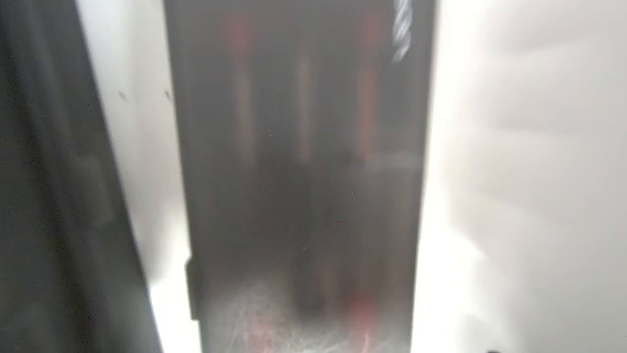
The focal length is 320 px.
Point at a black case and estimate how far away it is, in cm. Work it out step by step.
Pixel: (302, 111)
Edge pixels: (183, 174), (423, 174)
Apparent span = 423 − 183 = 240 px
Real span ≈ 8.6 cm
Distance = focal length × real span / apparent span = 320 × 8.6 / 240 = 11.5 cm
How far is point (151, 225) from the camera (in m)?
0.118
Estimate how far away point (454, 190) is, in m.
0.121
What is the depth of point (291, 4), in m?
0.102
